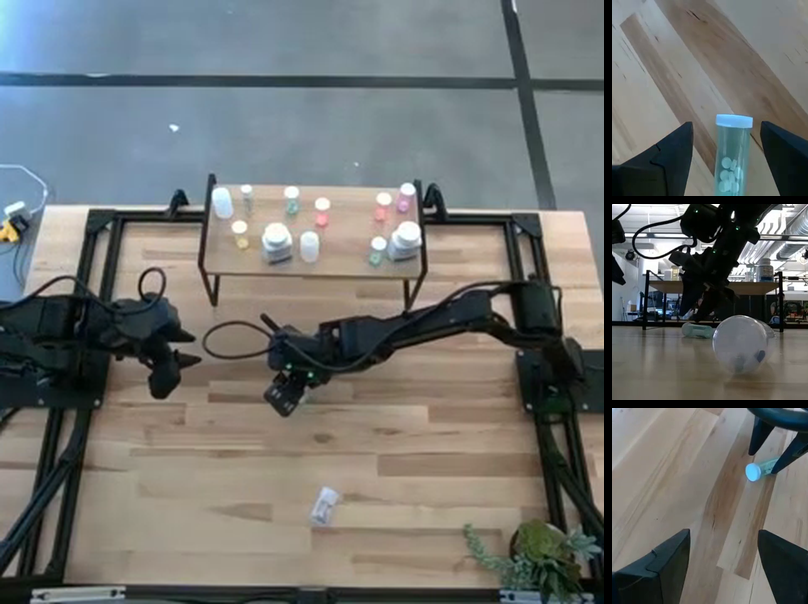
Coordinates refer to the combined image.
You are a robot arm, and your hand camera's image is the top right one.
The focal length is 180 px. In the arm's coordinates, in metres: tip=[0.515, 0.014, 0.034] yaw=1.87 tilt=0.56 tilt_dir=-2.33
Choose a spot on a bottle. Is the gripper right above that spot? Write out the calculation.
Bottle: at (733, 154)
Going straight down, the gripper lands at: (734, 127)
Offset right in the image: about -0.003 m
Offset up in the image: about -0.021 m
Image right, in the arm's axes = (cos(yaw), sin(yaw)) = (cos(1.87), sin(1.87)) = (-0.295, 0.956)
Image up, in the arm's axes = (-sin(yaw), cos(yaw)) = (-0.956, -0.295)
Move = offset right * image right + offset up * image up = -0.003 * (-0.295, 0.956) + (-0.021) * (-0.956, -0.295) = (0.021, 0.003) m
Goal = tip + move = (0.515, 0.014) + (0.021, 0.003) = (0.536, 0.017) m
Distance to move = sqrt(0.021^2 + 0.003^2) = 0.021 m
Lined up (within 0.02 m)? 0.021 >= 0.02, so no
